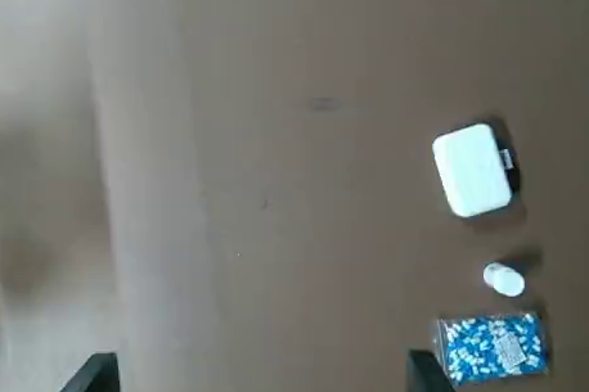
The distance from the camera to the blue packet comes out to 652 mm.
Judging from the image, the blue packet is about 137 mm long.
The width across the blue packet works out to 82 mm.
